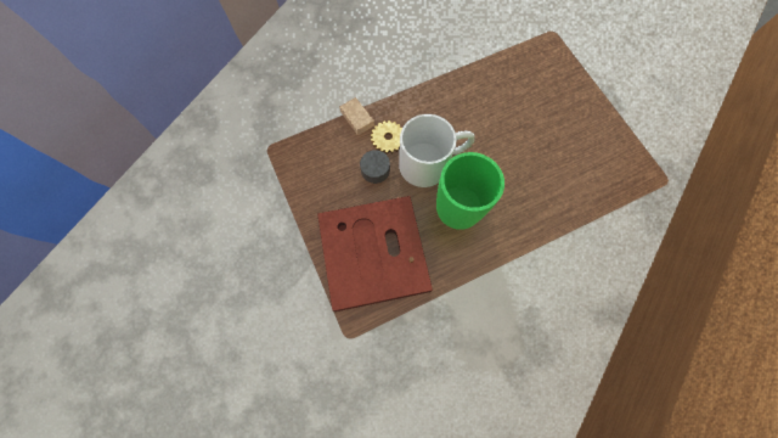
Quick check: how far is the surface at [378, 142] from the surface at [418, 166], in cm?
11.1 cm

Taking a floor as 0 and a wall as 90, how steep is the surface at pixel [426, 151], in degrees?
1 degree

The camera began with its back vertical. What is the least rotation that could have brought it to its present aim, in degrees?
72 degrees

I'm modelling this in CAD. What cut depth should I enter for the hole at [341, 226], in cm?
1.5 cm

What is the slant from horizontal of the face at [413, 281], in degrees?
0 degrees

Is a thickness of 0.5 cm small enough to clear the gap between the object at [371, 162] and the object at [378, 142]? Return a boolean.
True

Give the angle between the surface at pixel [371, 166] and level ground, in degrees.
0 degrees

